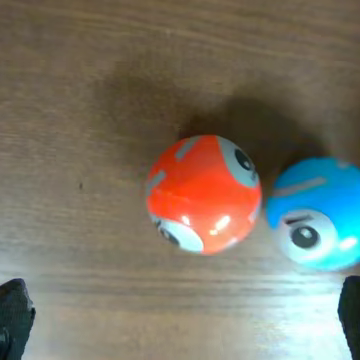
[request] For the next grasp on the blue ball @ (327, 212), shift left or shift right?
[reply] right
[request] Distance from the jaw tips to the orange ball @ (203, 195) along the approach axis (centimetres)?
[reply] 5.6 centimetres
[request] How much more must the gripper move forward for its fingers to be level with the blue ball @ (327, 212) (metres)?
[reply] 0.058 metres
